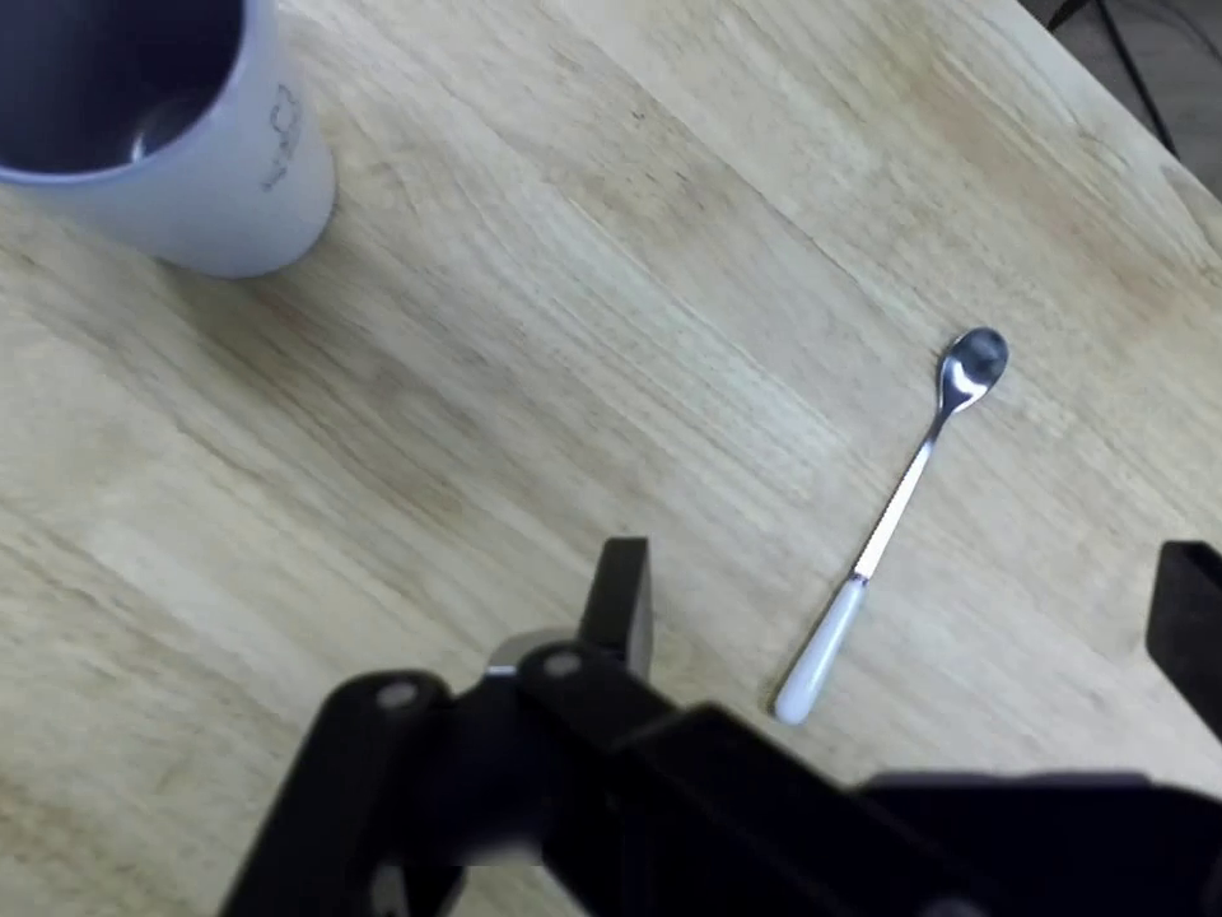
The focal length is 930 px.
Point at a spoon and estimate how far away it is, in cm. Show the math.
Location: (891, 516)
Endpoints: (773, 714), (992, 329)
Apparent size = sqrt((992 - 773)^2 + (714 - 329)^2) = 443 px
Actual size ≈ 17.9 cm
Distance from the camera = focal length * actual size / apparent size = 930 * 17.9 / 443 = 37.6 cm
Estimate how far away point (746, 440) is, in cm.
36.4
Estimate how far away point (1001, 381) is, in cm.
38.7
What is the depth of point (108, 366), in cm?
31.8
